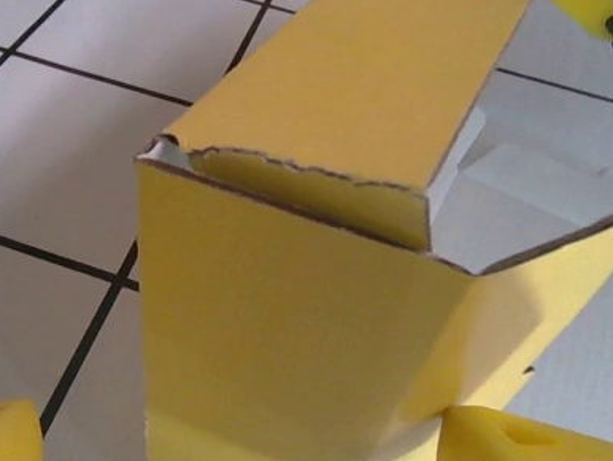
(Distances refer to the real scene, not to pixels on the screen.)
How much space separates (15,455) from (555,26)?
0.392 meters

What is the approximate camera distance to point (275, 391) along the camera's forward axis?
84 mm

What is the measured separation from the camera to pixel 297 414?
8.6cm

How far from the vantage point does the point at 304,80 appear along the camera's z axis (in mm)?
72

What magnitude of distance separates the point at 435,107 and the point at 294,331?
29 mm

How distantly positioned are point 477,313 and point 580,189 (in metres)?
0.248

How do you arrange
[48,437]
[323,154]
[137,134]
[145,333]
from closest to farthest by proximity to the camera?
[323,154] < [145,333] < [48,437] < [137,134]

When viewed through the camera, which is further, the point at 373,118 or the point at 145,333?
the point at 145,333

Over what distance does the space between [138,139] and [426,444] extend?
0.624 ft

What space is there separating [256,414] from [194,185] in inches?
1.63

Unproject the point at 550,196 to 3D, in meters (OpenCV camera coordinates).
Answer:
(0.105, -0.015, 0.288)

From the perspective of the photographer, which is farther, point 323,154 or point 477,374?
point 477,374

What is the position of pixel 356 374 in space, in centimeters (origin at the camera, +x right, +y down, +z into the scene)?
(0.6, 1.7, 7.5)

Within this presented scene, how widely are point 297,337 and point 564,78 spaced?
32.7 centimetres

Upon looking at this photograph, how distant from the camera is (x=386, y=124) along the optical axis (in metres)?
0.066

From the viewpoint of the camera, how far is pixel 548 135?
1.041 feet

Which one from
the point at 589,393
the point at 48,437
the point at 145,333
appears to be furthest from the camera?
the point at 589,393

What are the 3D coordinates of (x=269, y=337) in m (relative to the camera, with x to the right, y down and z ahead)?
(-0.005, 0.013, 0.076)

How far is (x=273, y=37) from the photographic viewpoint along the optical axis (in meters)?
0.081

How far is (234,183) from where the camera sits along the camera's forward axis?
0.064m

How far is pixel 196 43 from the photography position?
310 mm

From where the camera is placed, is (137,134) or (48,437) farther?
(137,134)

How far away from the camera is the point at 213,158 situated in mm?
63
